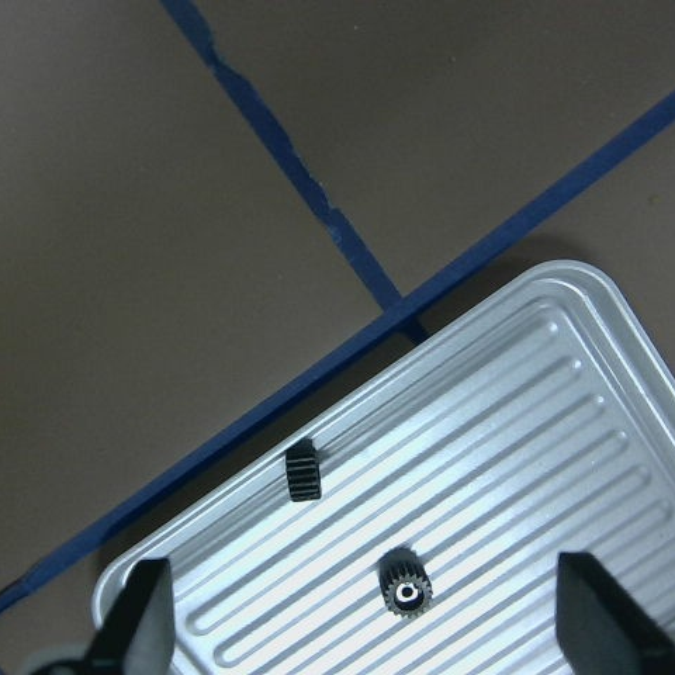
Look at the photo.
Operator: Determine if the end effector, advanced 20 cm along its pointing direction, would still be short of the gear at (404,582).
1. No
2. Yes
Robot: 1. No
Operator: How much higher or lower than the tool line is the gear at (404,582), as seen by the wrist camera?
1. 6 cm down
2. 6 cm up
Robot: 1. 6 cm down
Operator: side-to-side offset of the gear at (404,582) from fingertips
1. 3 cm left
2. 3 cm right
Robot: 2. 3 cm right
